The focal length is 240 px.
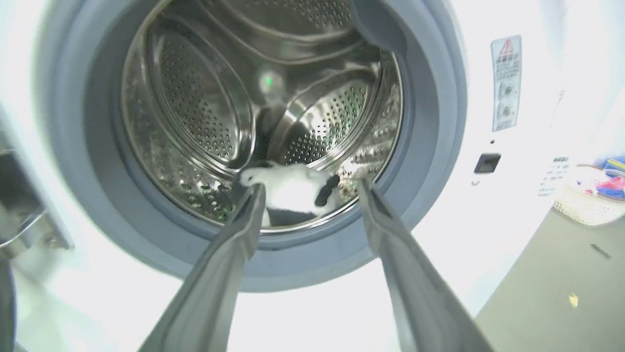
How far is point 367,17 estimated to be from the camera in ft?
0.57

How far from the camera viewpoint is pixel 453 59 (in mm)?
176

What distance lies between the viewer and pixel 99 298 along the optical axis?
9.48 inches

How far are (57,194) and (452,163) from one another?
344 millimetres

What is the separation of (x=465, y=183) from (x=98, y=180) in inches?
13.09

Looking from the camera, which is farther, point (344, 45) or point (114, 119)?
point (344, 45)

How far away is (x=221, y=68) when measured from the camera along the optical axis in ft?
1.62

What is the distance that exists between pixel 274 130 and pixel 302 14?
252mm

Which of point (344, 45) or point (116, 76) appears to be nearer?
point (116, 76)

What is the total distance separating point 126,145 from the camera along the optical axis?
0.24 metres

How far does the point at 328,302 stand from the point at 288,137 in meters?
0.39

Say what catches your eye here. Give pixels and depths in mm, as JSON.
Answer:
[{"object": "black-and-white plush laundry", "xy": [293, 193], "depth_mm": 415}, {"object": "washing machine", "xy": [497, 206], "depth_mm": 248}]

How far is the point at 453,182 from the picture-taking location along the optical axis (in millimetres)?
238

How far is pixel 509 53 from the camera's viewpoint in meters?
0.18

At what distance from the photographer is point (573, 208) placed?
86.8 centimetres

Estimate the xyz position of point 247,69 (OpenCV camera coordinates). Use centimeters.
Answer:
(-13.0, -20.8, 50.1)

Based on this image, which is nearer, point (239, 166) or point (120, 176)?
point (120, 176)

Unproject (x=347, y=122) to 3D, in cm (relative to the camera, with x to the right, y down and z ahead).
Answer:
(9.4, -11.3, 59.0)
